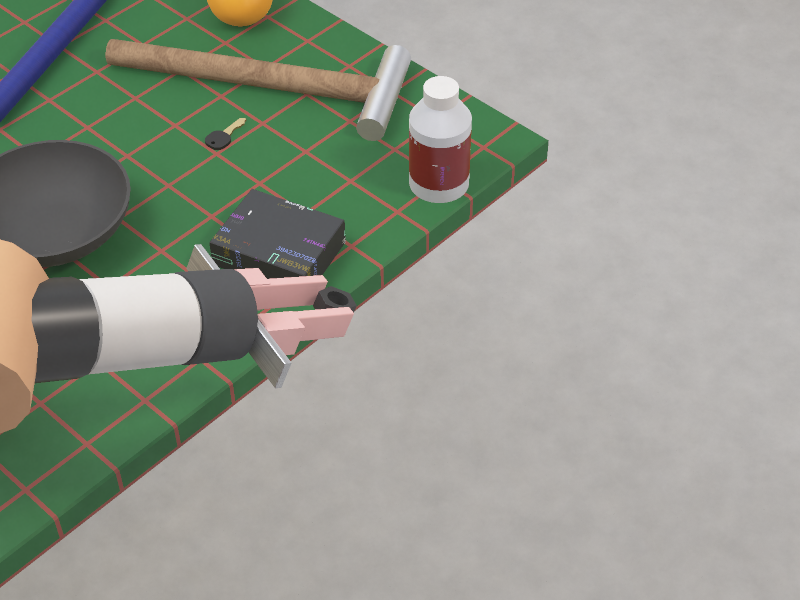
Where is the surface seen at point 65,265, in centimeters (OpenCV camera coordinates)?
(-28.5, -2.9, 123.7)

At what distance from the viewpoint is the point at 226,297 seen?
3.163 feet

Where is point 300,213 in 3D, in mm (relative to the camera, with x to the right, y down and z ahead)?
(-85, -74, 1237)

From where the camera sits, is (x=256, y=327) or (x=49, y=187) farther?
(x=49, y=187)

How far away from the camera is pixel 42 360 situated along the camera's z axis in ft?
2.891

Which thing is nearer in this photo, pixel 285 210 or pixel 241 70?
pixel 285 210

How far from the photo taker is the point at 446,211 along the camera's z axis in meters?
1.279

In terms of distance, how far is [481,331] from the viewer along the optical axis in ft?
7.962

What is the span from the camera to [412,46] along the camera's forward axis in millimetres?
2939

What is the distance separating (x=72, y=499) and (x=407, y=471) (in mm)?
1193

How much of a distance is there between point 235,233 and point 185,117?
0.639 feet

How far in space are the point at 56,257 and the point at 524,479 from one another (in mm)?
1178

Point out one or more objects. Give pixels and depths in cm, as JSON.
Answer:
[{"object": "bowl", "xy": [61, 199], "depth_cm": 128.5}, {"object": "box", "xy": [277, 238], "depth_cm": 121.7}]

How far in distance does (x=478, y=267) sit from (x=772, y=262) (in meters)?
0.512

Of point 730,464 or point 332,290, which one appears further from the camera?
point 730,464

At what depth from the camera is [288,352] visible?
3.299ft

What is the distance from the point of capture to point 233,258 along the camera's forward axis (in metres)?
1.216

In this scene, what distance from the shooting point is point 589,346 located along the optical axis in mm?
2404
